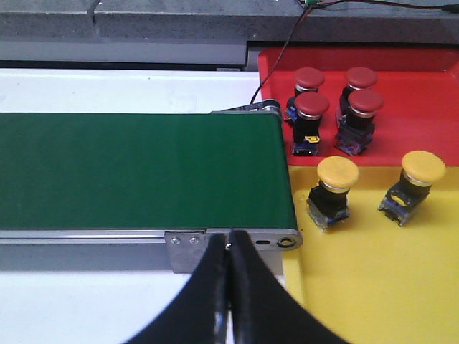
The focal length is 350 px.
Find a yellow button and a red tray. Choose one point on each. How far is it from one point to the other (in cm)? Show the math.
Yellow button: at (337, 171), depth: about 32.3 cm
Red tray: at (418, 82), depth: about 55.0 cm
Difference across the image: about 23.5 cm
Depth difference = 55.0 - 32.3 = 22.7 cm
Total distance = sqrt(difference across the image^2 + depth difference^2) = sqrt(23.5^2 + 22.7^2) = 32.7 cm
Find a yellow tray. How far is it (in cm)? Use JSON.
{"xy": [378, 279], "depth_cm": 33.2}
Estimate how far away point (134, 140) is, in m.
0.362
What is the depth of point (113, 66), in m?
0.580
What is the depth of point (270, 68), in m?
0.546
